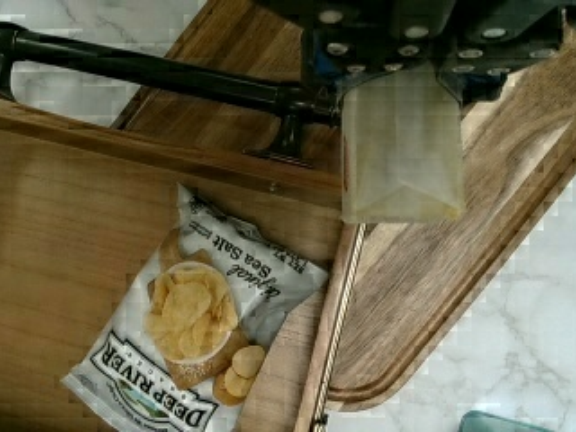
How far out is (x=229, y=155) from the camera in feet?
1.162

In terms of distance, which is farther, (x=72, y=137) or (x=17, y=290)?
(x=17, y=290)

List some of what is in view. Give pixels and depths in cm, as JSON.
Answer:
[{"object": "open drawer", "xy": [31, 270], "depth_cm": 44.6}, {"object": "dark board", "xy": [472, 261], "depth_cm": 42.2}, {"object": "chip bag", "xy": [197, 328], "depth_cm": 37.8}]

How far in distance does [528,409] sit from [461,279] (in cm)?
10.7

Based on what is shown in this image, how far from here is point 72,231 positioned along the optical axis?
44.5 centimetres

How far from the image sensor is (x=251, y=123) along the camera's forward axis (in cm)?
44.2

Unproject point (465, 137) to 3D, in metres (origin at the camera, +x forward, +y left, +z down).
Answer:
(0.431, -0.137, -0.061)

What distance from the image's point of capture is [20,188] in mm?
455

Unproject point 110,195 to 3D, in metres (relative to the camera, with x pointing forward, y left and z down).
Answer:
(0.444, 0.142, -0.017)

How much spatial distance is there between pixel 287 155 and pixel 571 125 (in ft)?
0.735

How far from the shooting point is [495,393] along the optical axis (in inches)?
16.59

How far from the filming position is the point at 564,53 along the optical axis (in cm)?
42.7

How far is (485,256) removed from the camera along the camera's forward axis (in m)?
0.422

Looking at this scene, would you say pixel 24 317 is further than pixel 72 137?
Yes

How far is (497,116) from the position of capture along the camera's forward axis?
0.429 meters

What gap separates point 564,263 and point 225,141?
27.9 centimetres

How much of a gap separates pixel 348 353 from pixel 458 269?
10.5 cm

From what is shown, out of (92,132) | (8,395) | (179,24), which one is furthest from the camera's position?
(179,24)
